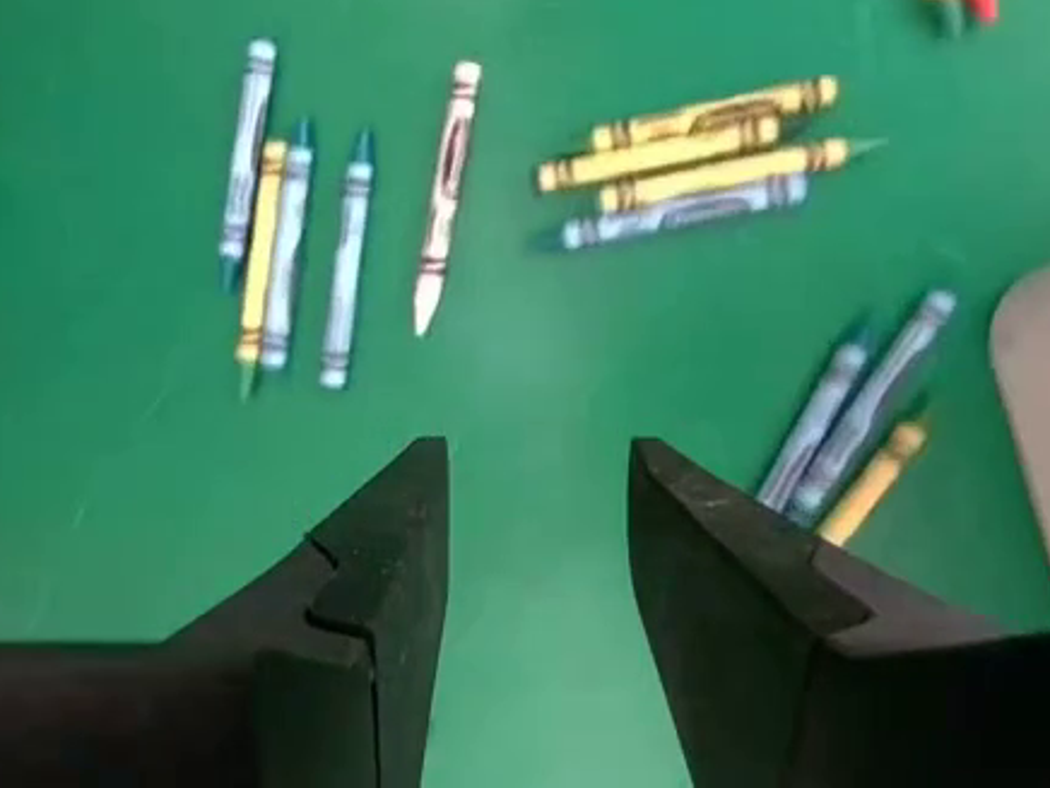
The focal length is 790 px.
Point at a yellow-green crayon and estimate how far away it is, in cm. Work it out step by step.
Position in the image: (824, 157)
Edge pixels: (601, 200), (878, 145)
Apparent span = √((878 − 601)² + (200 − 145)²) = 282 px
Real span ≈ 9.0 cm
Distance = focal length × real span / apparent span = 790 × 9.0 / 282 = 25.2 cm
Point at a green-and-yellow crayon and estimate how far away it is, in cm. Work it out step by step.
Position in the image: (791, 100)
Edge pixels: (590, 139), (838, 90)
Apparent span = √((838 − 590)² + (139 − 90)²) = 253 px
Real span ≈ 7.9 cm
Distance = focal length × real span / apparent span = 790 × 7.9 / 253 = 24.7 cm
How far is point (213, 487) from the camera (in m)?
0.283
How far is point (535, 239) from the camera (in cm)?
26.6
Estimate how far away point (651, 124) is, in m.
0.255
